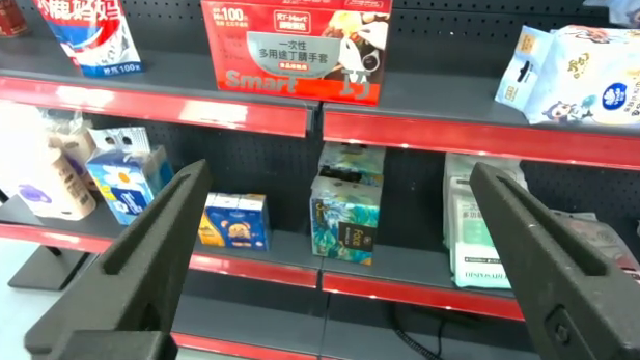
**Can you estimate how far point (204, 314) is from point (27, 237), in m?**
0.486 m.

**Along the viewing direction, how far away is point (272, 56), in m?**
0.457 m.

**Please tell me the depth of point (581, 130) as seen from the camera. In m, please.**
0.429 m.

